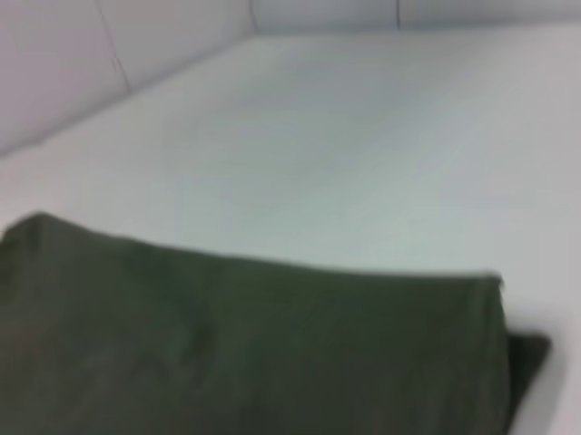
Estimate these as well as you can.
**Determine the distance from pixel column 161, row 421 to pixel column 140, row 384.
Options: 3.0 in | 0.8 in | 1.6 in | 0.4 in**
1.6 in

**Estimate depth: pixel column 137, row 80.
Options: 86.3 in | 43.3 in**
43.3 in

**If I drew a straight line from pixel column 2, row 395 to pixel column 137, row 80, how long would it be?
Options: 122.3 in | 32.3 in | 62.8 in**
32.3 in

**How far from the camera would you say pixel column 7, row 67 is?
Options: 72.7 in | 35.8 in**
35.8 in

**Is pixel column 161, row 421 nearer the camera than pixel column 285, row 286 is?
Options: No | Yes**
Yes

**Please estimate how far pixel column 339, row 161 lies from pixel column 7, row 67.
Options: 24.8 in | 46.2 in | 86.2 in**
24.8 in

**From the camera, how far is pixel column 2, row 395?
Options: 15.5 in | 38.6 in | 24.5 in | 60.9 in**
15.5 in

